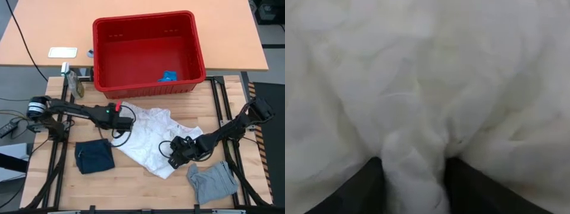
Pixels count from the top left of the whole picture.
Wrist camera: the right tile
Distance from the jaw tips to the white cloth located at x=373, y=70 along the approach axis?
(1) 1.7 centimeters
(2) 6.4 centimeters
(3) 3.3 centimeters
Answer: 1
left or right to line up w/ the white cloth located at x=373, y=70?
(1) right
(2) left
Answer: 2
